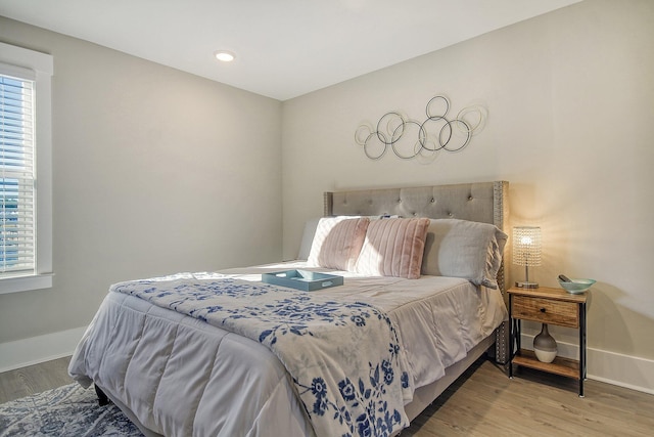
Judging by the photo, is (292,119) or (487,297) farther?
(292,119)

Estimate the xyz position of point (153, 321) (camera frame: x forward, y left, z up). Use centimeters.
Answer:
(163, 80, -47)

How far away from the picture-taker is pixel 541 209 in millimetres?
2580

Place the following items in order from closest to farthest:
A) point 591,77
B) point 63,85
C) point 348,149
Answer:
point 591,77, point 63,85, point 348,149

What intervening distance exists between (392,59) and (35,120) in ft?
9.74

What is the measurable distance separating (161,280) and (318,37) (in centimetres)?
217

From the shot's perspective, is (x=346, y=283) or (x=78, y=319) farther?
(x=78, y=319)

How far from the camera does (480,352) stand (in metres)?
2.42

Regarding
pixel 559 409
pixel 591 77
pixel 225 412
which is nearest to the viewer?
pixel 225 412

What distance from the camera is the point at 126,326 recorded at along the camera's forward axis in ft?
5.82

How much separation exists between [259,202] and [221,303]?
8.87 feet

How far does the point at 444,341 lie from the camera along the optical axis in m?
1.88

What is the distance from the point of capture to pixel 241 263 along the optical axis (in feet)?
13.2

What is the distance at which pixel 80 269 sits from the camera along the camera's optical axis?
2.91 meters

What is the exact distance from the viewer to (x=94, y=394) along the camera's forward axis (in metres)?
2.16

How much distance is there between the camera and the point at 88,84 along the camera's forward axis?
2934mm

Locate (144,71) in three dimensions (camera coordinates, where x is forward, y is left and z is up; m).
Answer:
(3.25, 1.67, 1.35)

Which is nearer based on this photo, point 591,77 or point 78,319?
point 591,77

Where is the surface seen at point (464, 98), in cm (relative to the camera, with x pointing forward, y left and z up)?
(294, -114, 99)

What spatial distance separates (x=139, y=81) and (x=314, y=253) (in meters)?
2.23

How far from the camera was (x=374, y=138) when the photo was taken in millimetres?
3551

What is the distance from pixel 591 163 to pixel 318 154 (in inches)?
101

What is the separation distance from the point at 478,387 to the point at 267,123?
3475 millimetres
